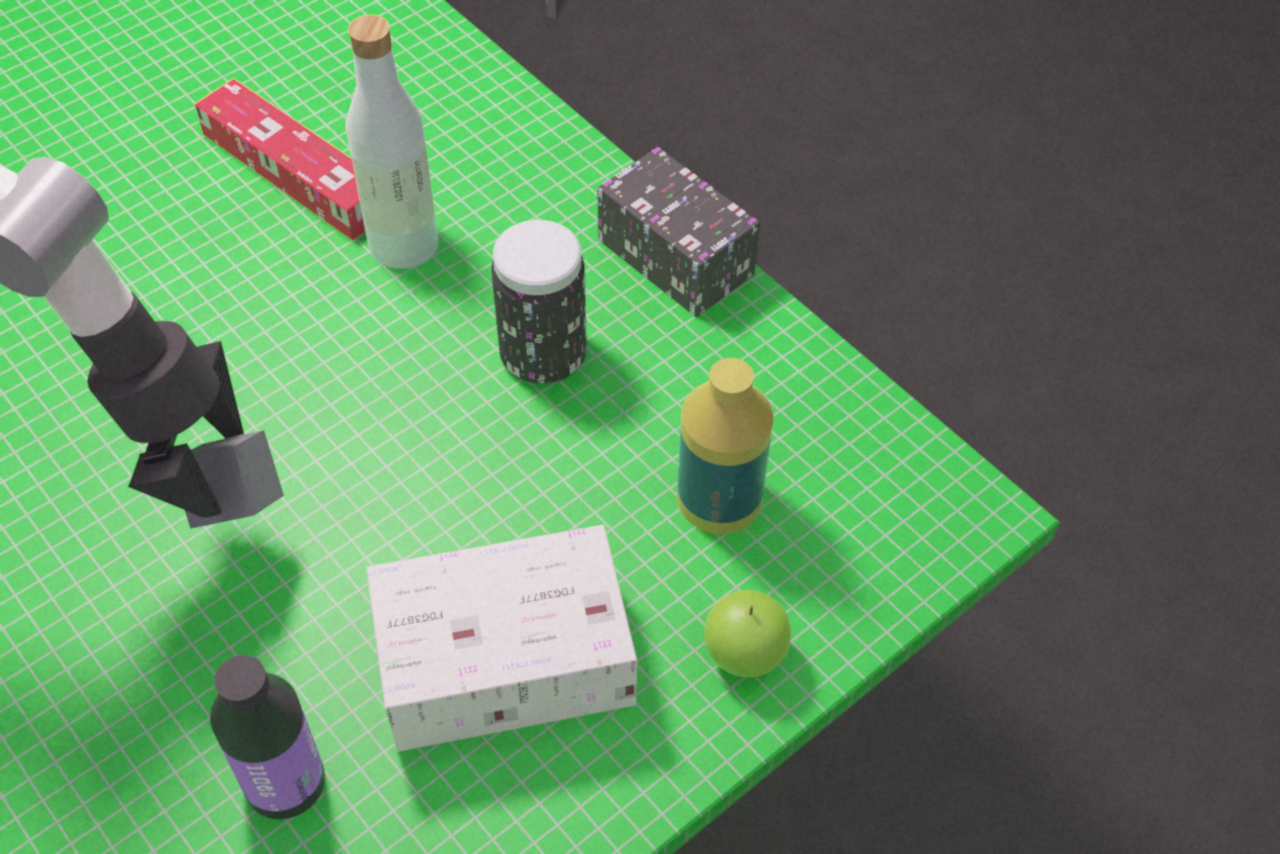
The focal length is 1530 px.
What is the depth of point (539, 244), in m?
1.153
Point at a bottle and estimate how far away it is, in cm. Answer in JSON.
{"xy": [389, 153], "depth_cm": 119.4}
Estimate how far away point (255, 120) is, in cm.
135.1
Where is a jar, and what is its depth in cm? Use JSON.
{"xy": [540, 301], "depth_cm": 114.5}
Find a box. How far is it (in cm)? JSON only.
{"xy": [284, 154], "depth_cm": 132.7}
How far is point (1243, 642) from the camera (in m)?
1.791
